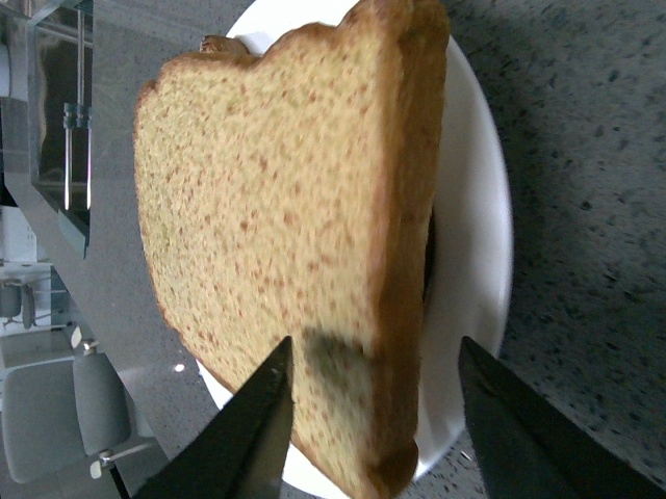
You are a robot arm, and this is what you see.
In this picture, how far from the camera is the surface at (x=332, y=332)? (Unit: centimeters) Around 10.0 cm.
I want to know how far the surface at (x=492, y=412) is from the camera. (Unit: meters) Around 0.081 m.
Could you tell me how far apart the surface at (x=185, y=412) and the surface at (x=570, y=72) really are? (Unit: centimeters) Looks like 32.6 cm.
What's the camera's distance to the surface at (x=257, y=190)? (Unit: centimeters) 11.8 cm from the camera.
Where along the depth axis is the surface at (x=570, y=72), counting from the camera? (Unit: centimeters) About 10.2 cm from the camera.
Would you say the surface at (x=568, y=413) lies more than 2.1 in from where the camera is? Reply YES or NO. YES
